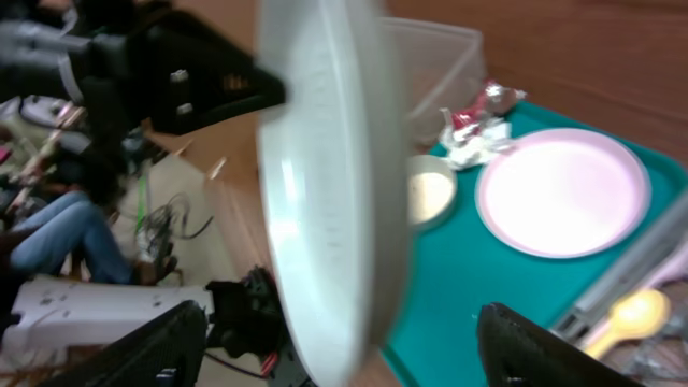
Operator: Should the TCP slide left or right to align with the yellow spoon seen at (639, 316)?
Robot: right
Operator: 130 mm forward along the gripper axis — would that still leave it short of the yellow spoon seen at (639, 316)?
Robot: yes
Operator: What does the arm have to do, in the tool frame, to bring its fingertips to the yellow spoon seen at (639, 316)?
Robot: right: 273 mm, down: 165 mm, forward: 171 mm
